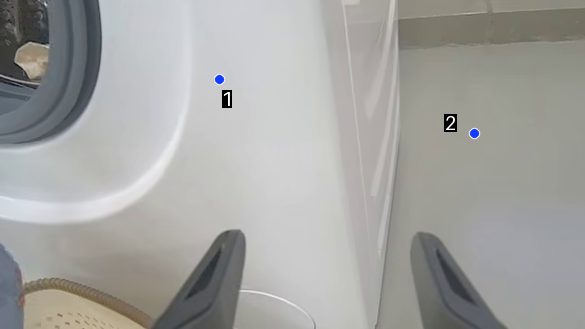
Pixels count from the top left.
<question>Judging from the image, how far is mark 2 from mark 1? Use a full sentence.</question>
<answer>The 3D distance between mark 2 and mark 1 comes to 586 millimetres.</answer>
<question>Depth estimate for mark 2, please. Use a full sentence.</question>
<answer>In camera coordinates, mark 2 has a depth of 704 millimetres.</answer>
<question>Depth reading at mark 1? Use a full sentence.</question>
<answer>Relative to the camera, mark 1 sits at a depth of 235 millimetres.</answer>
